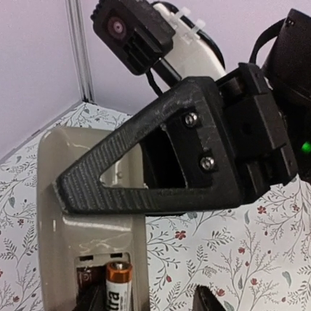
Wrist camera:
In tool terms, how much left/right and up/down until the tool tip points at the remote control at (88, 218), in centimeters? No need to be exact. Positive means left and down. 2, -3
